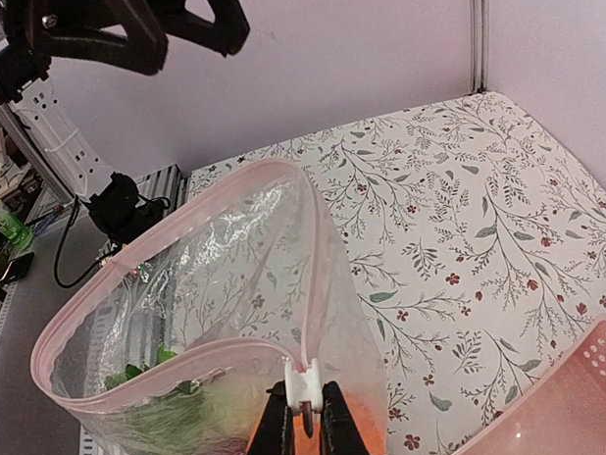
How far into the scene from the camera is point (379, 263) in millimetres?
423

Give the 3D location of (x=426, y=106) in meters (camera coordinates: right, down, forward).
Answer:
(0.257, -0.252, 0.633)

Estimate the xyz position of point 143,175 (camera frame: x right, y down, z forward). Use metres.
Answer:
(-0.373, -0.122, 0.716)

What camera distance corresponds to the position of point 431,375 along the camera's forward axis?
31.4 cm

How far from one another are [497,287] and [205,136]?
23.99 inches

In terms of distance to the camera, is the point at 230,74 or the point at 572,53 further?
the point at 230,74

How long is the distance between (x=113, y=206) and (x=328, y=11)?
0.505 meters

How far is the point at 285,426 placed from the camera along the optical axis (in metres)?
0.070

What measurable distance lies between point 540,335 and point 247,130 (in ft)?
2.084

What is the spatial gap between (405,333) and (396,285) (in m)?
0.065

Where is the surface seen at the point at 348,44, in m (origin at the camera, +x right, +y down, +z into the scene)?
(0.089, -0.356, 0.581)

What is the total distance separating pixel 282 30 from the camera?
545 mm

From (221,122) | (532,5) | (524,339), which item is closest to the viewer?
(524,339)

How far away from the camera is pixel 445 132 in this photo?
0.561m

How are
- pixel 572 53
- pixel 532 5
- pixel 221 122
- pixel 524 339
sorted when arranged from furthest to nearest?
pixel 221 122
pixel 532 5
pixel 572 53
pixel 524 339

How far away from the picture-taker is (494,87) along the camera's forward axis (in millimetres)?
631

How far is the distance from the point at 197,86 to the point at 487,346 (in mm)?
642

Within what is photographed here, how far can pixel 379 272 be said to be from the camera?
415 mm

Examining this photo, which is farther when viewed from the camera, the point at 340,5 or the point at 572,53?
the point at 340,5

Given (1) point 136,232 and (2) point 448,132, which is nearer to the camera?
(1) point 136,232

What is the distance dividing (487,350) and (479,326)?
3.1 centimetres

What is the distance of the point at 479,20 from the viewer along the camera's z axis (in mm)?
546

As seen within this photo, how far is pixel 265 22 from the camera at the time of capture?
0.527 m
